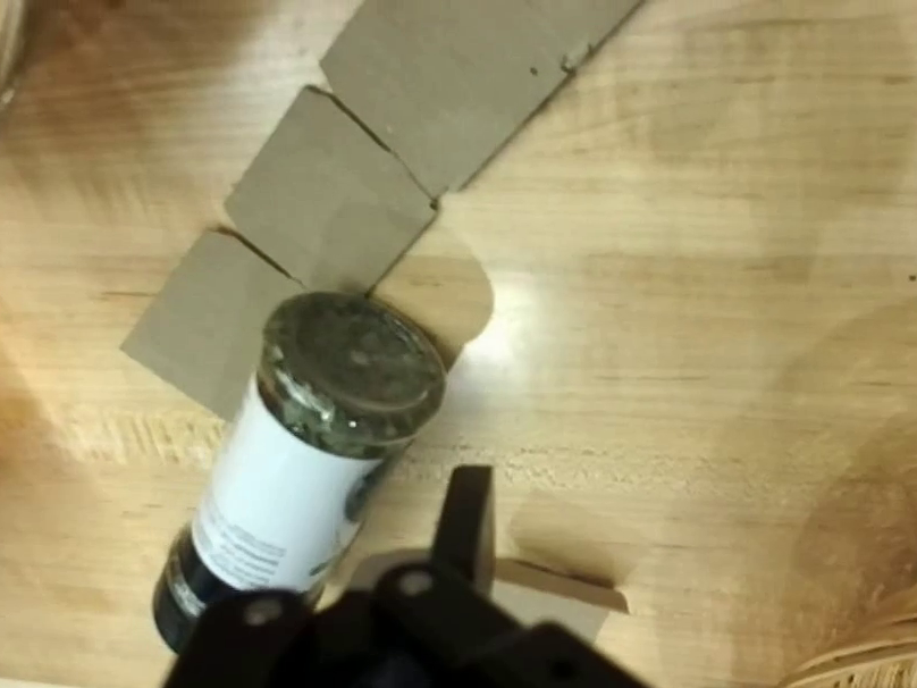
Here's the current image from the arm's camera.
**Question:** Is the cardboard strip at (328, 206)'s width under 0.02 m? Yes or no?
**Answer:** No.

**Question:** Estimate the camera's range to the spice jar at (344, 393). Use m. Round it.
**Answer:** 0.20

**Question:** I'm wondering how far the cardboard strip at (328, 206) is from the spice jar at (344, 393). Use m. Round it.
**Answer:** 0.05

